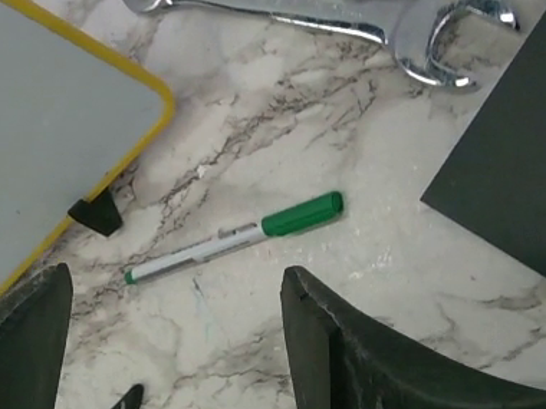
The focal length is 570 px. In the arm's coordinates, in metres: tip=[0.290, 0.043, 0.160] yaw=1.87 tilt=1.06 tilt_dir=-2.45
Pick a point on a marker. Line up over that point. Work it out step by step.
Marker: at (322, 208)
Where the gripper would land: (364, 259)
Gap right in the image: about -0.016 m
Gap up in the image: about 0.025 m
Image right, in the arm's axes = (cos(yaw), sin(yaw)) = (cos(1.87), sin(1.87)) = (-0.295, 0.956)
Image up, in the arm's axes = (-sin(yaw), cos(yaw)) = (-0.956, -0.295)
Move = gap right * image right + gap up * image up = -0.016 * (-0.295, 0.956) + 0.025 * (-0.956, -0.295) = (-0.019, -0.023) m
Goal = tip + move = (0.290, 0.043) + (-0.019, -0.023) = (0.271, 0.020) m
Length of the move = sqrt((-0.019)^2 + (-0.023)^2) = 0.030 m
Already lined up (within 0.02 m)? 0.030 >= 0.02, so no
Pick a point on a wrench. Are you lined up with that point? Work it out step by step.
Wrench: at (404, 25)
Where the gripper would land: (364, 259)
Gap right in the image: about 0.025 m
Gap up in the image: about 0.106 m
Image right, in the arm's axes = (cos(yaw), sin(yaw)) = (cos(1.87), sin(1.87)) = (-0.295, 0.956)
Image up, in the arm's axes = (-sin(yaw), cos(yaw)) = (-0.956, -0.295)
Move = gap right * image right + gap up * image up = 0.025 * (-0.295, 0.956) + 0.106 * (-0.956, -0.295) = (-0.109, -0.007) m
Goal = tip + move = (0.290, 0.043) + (-0.109, -0.007) = (0.181, 0.036) m
Length of the move = sqrt((-0.109)^2 + (-0.007)^2) = 0.109 m
Lined up (within 0.02 m)? 0.109 >= 0.02, so no
